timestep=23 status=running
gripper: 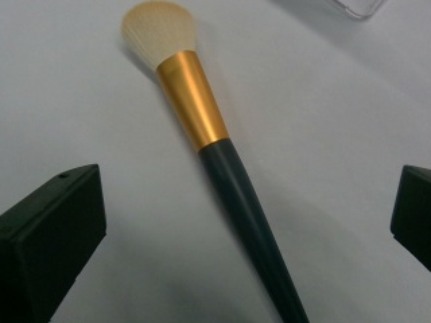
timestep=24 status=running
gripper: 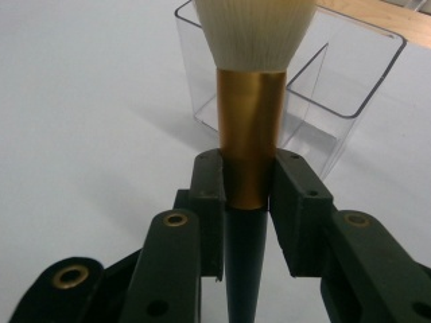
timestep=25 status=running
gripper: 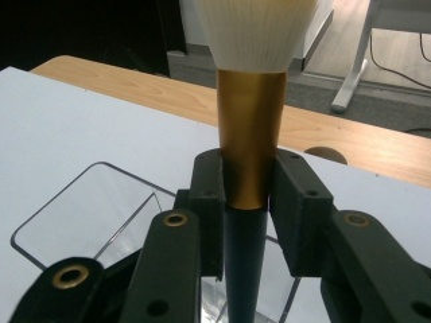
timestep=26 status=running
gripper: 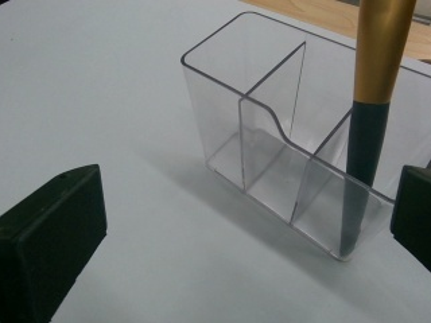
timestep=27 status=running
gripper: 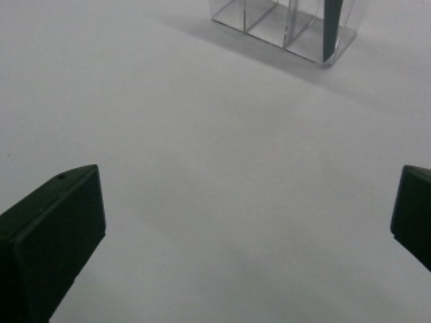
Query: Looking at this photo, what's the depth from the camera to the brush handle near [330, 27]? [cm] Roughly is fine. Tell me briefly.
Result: Close to 21cm.
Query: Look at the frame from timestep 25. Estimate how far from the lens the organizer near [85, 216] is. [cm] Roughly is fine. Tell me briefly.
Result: Roughly 17cm.
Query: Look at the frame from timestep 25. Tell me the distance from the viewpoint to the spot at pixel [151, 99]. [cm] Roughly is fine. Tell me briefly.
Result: Maybe 44cm.
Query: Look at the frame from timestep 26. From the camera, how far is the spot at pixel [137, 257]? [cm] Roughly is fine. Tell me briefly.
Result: The camera is 20cm from the spot at pixel [137, 257].
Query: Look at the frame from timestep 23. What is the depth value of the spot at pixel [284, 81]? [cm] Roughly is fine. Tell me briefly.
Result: Around 15cm.
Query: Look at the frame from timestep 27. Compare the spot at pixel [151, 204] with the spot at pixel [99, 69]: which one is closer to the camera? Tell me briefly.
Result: That's the spot at pixel [151, 204].
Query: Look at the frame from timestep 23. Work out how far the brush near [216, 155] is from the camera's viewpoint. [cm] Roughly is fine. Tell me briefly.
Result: It's roughly 13cm from the lens.
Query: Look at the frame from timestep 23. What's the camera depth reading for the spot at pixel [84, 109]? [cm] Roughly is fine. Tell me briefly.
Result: Roughly 15cm from the viewpoint.
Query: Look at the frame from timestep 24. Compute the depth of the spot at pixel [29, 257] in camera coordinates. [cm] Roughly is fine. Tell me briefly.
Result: That's 21cm.
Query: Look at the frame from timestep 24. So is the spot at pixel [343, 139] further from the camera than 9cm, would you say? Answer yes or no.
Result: yes
